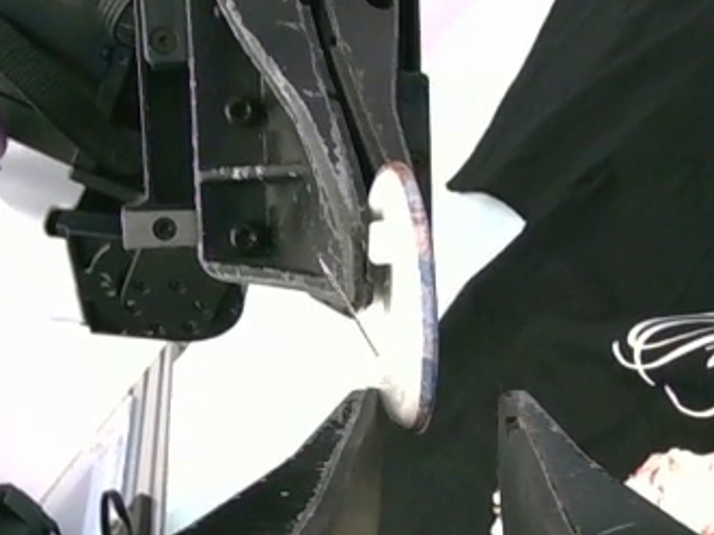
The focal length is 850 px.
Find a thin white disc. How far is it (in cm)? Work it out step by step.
Pixel: (404, 294)
Edge pixels: (393, 419), (402, 164)
Span in the image = sqrt((402 - 393)^2 + (419 - 164)^2) = 255 px
Physical span: about 4.3 cm
Distance from the camera = focal length * physical span / span in the image = 850 * 4.3 / 255 = 14.3 cm
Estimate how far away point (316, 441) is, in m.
0.115
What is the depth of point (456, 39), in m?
0.693
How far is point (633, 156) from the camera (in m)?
0.423
